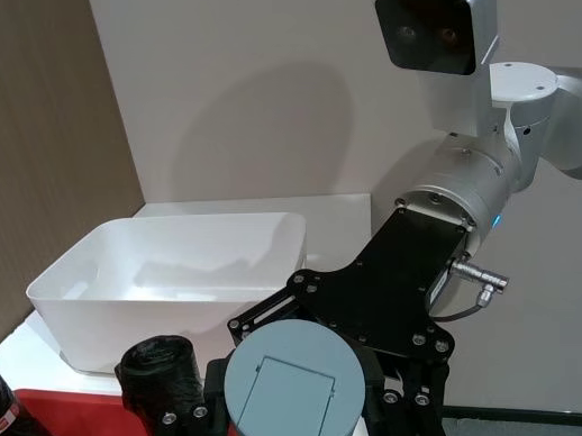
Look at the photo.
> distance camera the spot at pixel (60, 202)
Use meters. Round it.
0.71 m
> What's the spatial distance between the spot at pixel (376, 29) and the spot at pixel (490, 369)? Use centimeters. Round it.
84 cm
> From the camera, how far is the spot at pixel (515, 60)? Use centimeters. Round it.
77 cm
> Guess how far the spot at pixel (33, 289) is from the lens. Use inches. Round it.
18 in
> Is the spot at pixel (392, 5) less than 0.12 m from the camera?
no
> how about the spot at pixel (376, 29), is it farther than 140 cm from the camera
no
